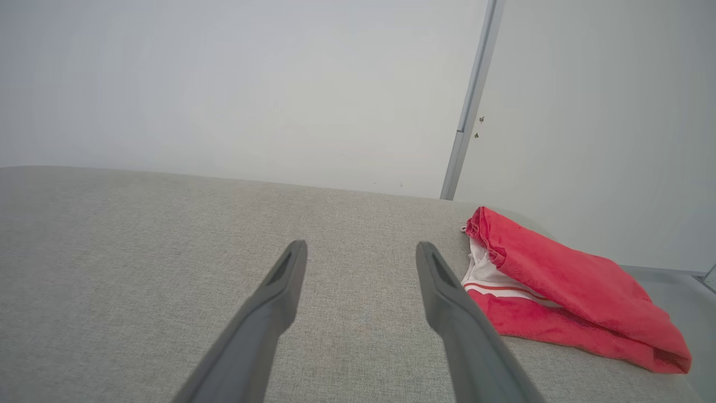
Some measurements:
From where the camera sits, does the garment at x=560, y=290 lie nearer than point x=179, y=48? Yes or no?
Yes.
Give me the range from the camera to point x=524, y=340.
9.7 inches.
Are the camera and point x=418, y=33 separated by more than 10 inches? Yes or no?
Yes.
Kindly provide the distance between the garment at x=560, y=290 and point x=106, y=17.
34.3 inches.
Find out if point x=578, y=178 is farther than 70 inches from the camera
Yes or no?
No.
Is distance camera to point x=106, y=17 smaller than 8 inches? Yes or no?
No.
Along the optical axis, what's the offset from point x=235, y=257 to point x=300, y=85?
11.7 inches.
